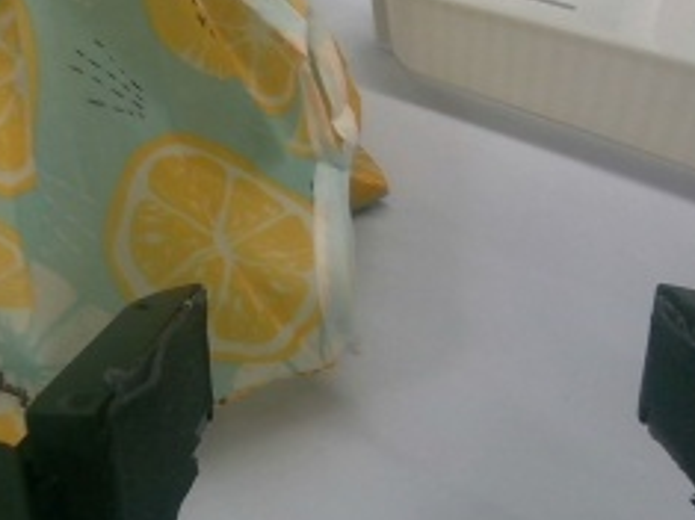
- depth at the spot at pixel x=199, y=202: 134 millimetres
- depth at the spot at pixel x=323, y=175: 151 millimetres
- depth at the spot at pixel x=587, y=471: 154 millimetres
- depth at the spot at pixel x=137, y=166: 125 millimetres
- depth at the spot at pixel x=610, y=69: 198 millimetres
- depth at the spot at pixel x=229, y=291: 137 millimetres
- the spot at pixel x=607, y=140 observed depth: 223 millimetres
